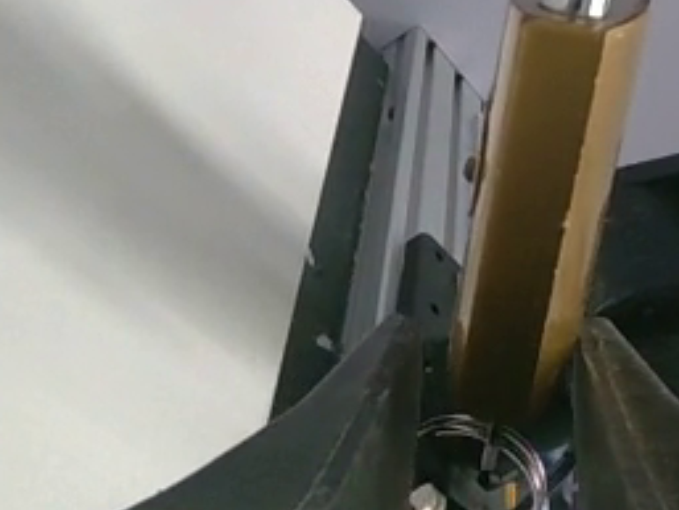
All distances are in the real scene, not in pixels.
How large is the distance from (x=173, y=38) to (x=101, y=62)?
52mm

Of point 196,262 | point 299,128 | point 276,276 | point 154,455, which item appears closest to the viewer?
point 154,455

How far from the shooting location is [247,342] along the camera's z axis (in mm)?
382

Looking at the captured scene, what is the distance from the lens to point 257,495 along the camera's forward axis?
0.291 ft

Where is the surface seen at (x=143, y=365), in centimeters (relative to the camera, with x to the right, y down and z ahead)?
(-5.9, 3.4, 33.7)

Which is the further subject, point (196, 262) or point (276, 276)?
point (276, 276)

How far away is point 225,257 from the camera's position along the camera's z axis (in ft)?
1.300

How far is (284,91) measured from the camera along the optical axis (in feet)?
1.626

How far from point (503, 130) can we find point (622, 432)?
0.033m

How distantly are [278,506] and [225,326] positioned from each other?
293 mm

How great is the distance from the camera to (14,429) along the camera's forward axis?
0.289 meters

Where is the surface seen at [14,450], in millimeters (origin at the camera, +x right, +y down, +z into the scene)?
(-83, 50, 286)

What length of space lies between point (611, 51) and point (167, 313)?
0.274 meters

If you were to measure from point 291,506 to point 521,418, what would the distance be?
41 mm

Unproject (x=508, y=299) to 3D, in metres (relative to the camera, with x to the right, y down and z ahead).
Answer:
(0.019, 0.005, 0.111)

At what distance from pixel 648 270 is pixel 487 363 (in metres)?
0.259

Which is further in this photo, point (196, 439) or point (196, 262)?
point (196, 262)

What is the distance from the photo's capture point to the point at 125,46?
0.415 meters

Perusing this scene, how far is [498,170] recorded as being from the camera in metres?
0.106

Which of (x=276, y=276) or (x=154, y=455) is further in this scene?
(x=276, y=276)

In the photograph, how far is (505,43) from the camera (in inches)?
3.99

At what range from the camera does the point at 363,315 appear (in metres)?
0.466

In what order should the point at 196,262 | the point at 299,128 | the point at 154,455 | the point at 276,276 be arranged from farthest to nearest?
the point at 299,128, the point at 276,276, the point at 196,262, the point at 154,455
